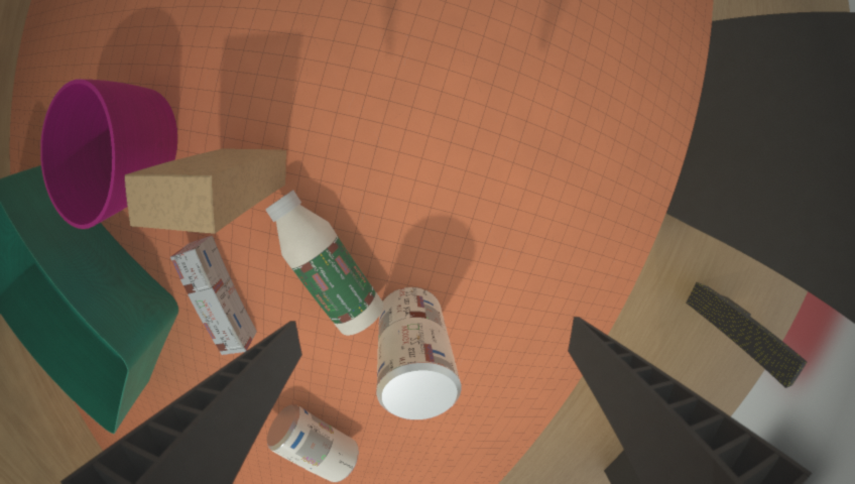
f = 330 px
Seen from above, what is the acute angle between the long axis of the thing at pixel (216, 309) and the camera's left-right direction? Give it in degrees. around 78 degrees
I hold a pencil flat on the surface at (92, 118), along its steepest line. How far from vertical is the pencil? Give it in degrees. around 5 degrees
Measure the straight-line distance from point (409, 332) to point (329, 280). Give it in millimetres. around 80 mm
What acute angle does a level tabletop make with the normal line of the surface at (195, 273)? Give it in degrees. around 90 degrees
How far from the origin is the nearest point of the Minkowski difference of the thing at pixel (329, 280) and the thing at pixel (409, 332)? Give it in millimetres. around 4 mm
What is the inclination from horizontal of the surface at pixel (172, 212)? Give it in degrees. around 0 degrees
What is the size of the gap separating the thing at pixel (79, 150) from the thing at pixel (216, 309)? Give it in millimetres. around 67 mm
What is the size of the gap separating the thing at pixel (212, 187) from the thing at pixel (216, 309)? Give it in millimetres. around 59 mm
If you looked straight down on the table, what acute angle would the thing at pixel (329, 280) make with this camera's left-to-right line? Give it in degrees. around 62 degrees
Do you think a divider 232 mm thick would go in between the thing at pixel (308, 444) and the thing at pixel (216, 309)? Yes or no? no
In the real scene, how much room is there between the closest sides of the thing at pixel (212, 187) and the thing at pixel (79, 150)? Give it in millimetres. around 49 mm
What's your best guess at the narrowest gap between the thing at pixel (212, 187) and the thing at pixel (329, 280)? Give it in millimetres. around 8 mm
